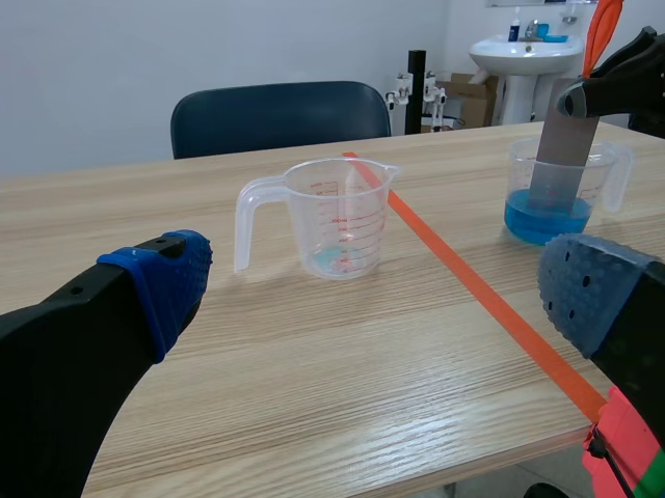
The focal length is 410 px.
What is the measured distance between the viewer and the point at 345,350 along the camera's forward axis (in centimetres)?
28.8

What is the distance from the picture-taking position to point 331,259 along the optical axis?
346mm

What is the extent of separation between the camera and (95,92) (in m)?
1.877

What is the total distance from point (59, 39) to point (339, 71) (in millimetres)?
1342

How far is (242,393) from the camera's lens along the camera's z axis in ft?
0.842

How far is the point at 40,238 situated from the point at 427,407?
44.0 centimetres

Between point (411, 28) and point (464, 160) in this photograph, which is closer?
point (464, 160)

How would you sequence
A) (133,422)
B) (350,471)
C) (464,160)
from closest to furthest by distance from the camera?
(350,471) → (133,422) → (464,160)

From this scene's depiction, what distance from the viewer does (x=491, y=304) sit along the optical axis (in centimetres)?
32.7

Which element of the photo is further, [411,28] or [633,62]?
[411,28]

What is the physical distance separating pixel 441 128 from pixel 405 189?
1.844 m

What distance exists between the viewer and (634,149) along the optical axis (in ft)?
2.160

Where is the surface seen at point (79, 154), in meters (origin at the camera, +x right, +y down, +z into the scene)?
(-1.254, -0.501, 1.977)

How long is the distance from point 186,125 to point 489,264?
2.064 ft

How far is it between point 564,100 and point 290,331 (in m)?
0.301

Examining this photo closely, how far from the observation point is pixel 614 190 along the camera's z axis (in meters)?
0.443

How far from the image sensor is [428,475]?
0.210 metres

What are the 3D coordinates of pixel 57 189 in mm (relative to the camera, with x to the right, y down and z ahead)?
(-387, -93, 562)

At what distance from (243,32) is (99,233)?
1.925 meters

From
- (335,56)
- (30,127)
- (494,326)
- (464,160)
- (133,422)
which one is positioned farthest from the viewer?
(335,56)

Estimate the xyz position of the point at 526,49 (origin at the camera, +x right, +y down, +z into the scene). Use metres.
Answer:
(1.067, -1.166, 2.271)

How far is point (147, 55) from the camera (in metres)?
1.891

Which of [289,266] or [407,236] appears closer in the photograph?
[289,266]
